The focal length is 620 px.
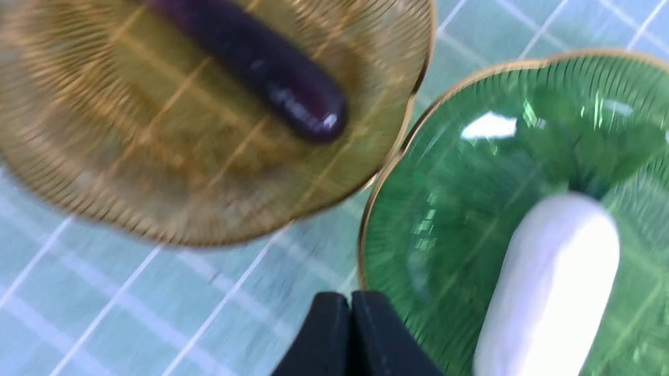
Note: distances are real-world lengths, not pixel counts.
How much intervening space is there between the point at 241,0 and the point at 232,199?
0.120 metres

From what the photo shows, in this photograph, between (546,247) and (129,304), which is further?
(129,304)

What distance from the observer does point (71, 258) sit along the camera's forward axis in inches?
13.77

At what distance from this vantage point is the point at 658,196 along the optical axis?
0.361 metres

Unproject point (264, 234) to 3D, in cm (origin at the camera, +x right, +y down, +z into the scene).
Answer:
(-3.7, 2.5, 32.4)

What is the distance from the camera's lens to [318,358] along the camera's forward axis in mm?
89

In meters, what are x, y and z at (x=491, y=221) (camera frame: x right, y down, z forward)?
(0.091, 0.020, 0.360)

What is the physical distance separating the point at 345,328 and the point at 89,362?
0.955 feet

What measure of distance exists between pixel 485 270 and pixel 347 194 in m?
0.097

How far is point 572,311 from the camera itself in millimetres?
307

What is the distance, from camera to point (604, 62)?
33.3 cm

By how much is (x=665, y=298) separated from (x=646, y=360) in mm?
38

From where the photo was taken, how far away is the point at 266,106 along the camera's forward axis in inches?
12.99

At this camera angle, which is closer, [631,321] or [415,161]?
[415,161]

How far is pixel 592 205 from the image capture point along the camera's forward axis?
326mm

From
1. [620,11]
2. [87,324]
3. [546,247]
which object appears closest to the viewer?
[546,247]

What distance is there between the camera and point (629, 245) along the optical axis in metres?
0.365

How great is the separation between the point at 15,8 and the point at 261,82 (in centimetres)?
15.2

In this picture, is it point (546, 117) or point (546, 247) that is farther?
point (546, 117)

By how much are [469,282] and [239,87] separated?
17.6cm

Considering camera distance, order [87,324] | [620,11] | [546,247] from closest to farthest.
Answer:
1. [546,247]
2. [87,324]
3. [620,11]

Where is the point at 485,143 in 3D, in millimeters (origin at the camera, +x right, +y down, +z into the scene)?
(86, -25, 349)

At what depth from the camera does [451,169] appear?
1.142 feet
